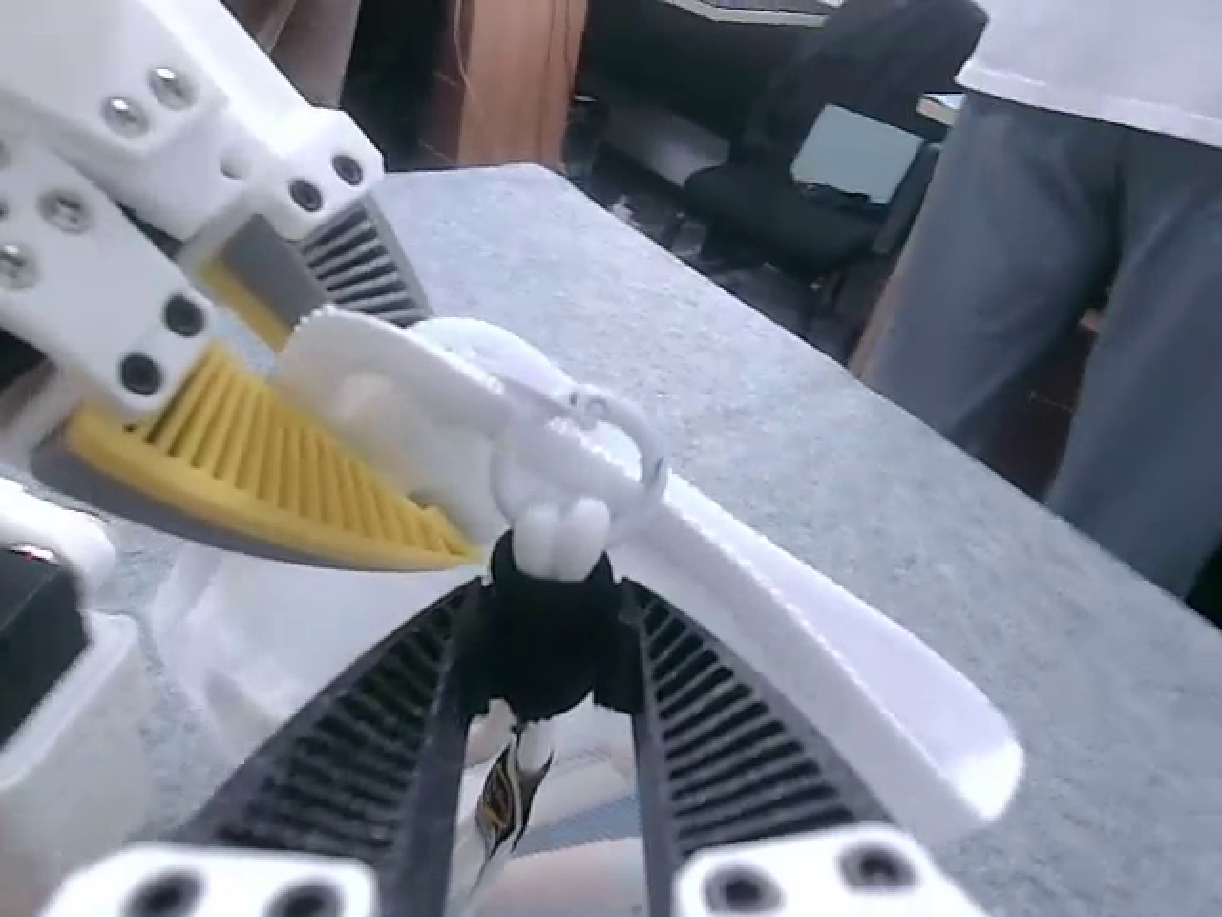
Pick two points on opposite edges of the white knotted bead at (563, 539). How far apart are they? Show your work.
Real size ≈ 1.4 cm
Endpoints: (512, 539), (608, 539)
Size in the image = 608 - 512 = 96 px
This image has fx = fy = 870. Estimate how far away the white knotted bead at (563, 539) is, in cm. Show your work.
Depth = focal length · real size / size in the image = 870 · 1.4 / 96 = 12.7 cm
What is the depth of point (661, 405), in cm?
56.0
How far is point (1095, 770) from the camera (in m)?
0.400
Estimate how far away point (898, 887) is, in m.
0.074
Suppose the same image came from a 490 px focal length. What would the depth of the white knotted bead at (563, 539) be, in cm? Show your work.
Depth = focal length · real size / size in the image = 490 · 1.4 / 96 = 7.1 cm
